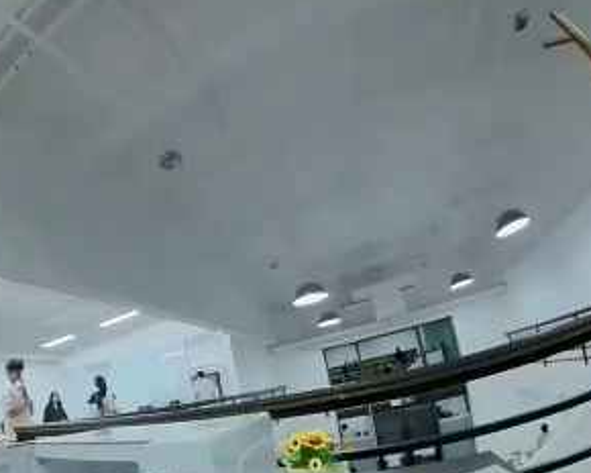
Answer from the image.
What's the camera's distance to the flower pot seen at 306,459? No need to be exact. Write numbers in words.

sixty-eight centimetres

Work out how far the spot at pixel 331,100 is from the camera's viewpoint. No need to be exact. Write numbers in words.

three hundred twenty-nine centimetres

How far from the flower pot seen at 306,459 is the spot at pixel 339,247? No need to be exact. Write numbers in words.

four hundred sixty-eight centimetres

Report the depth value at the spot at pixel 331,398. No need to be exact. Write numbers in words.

ninety-eight centimetres

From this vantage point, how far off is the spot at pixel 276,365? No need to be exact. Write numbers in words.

six hundred thirteen centimetres

